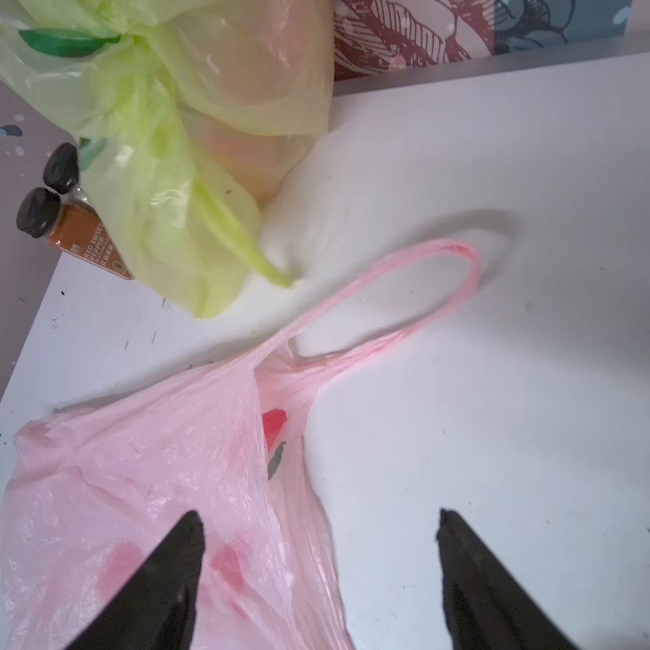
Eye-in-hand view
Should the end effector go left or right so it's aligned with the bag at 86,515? Left
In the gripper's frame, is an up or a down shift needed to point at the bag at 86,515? Down
